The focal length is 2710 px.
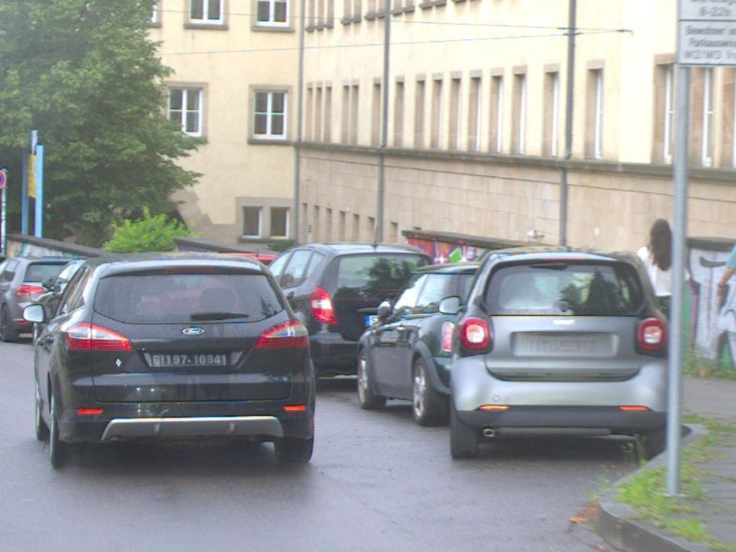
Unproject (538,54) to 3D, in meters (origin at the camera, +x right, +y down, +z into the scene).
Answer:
(3.89, -5.00, 61.44)

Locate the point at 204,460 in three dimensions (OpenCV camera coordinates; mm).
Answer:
(-1074, 1205, 17748)

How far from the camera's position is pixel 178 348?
17.4 meters

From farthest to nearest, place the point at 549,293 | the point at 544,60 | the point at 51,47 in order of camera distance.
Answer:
the point at 51,47, the point at 544,60, the point at 549,293

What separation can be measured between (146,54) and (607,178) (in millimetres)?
16224

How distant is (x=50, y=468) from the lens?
18020 millimetres

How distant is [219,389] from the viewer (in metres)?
17.4

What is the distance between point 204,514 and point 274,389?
236cm

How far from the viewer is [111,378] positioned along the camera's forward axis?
1753cm

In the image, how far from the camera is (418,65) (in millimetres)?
76244

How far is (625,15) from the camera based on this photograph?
5342 cm

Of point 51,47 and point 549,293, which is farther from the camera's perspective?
point 51,47

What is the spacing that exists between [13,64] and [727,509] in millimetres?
55496

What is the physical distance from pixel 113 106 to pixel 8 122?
2925 mm

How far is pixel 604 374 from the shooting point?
1923 centimetres

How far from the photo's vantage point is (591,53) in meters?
56.4

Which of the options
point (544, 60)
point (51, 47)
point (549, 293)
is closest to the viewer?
point (549, 293)

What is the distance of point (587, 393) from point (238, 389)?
2943 millimetres

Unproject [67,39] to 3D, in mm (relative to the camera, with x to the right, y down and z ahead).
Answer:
(-7576, -5919, 68391)

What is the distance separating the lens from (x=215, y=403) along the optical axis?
687 inches

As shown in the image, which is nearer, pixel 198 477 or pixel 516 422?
pixel 198 477

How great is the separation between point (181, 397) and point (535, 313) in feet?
10.1
